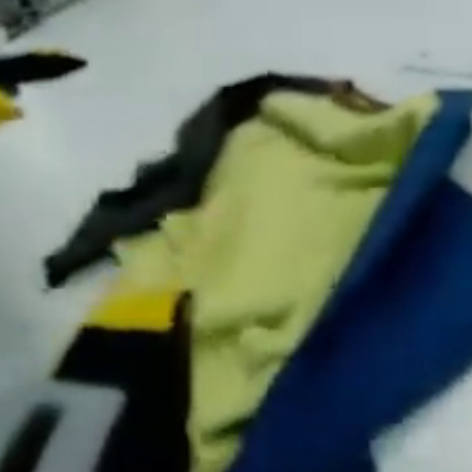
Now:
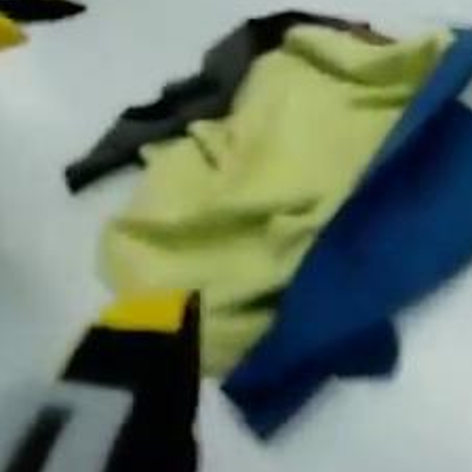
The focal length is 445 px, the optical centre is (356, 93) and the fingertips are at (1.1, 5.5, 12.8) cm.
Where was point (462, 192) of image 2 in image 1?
[447, 295]
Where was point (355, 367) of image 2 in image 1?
out of view
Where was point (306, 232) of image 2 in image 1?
[277, 348]
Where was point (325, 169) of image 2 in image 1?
[299, 270]
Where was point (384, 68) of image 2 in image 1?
[364, 143]
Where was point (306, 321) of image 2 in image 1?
[280, 445]
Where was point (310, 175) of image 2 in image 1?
[283, 278]
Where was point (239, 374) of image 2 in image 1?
out of view
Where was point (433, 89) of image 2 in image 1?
[415, 169]
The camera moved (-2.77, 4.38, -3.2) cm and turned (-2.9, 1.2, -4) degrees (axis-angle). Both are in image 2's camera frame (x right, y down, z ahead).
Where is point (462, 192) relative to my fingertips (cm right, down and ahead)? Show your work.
Match in image 1: (447, 295)
Lens distortion: too large to triangulate
Depth by eye ≈ 26.5 cm
Right of the camera ≈ 6.6 cm
Down from the camera ≈ 6.1 cm
Offset = (right, down, depth) - fingertips = (6.6, 6.1, 26.5) - (1.1, 5.5, 12.8) = (5.5, 0.6, 13.7) cm
If I closed now, would that point be between the fingertips? no
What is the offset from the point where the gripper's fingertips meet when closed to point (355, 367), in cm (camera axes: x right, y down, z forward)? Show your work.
Match in image 1: out of view, so can't triangulate
Depth by eye ≈ 18.4 cm
Right of the camera ≈ -0.1 cm
Down from the camera ≈ 13.1 cm
Offset = (right, down, depth) - fingertips = (-0.1, 13.1, 18.4) - (1.1, 5.5, 12.8) = (-1.2, 7.6, 5.6) cm
If I closed now, would that point be between the fingertips? no
